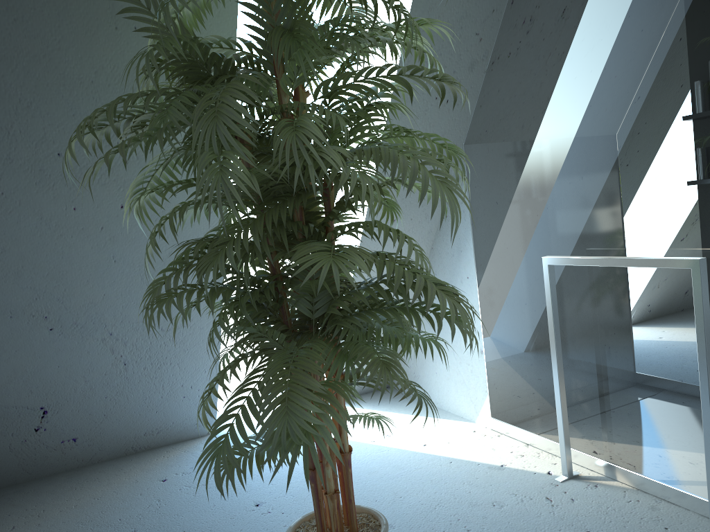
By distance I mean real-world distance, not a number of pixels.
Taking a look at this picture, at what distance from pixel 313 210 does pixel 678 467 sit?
151 cm

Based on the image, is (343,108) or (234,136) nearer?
(234,136)

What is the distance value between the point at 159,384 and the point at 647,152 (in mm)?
2335

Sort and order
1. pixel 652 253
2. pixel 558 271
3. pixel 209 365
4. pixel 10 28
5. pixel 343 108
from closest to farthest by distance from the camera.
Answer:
pixel 343 108 → pixel 10 28 → pixel 652 253 → pixel 558 271 → pixel 209 365

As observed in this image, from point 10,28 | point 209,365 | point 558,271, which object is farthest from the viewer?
point 209,365

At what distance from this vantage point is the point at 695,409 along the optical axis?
1.97 m

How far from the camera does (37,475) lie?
3002mm

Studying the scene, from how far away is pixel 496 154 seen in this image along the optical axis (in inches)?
105

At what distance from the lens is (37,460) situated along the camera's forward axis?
294 cm

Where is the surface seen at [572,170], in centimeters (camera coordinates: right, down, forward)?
(81, -36, 228)

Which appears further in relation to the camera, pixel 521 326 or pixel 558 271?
pixel 521 326

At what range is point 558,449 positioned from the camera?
8.39 feet

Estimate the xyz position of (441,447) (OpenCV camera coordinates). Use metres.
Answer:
(0.40, 0.83, 2.82)

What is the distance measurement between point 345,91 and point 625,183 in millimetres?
1082

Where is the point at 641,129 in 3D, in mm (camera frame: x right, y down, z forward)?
(931, -446, 2002)

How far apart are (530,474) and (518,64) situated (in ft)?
5.36

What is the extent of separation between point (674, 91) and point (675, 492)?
1314 mm

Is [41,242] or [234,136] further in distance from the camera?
[41,242]

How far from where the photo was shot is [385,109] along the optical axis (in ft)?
5.50

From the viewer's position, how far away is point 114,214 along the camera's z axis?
2.31 metres

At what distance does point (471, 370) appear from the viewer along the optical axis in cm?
304

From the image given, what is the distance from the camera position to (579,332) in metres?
2.37

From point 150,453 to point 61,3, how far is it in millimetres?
2236
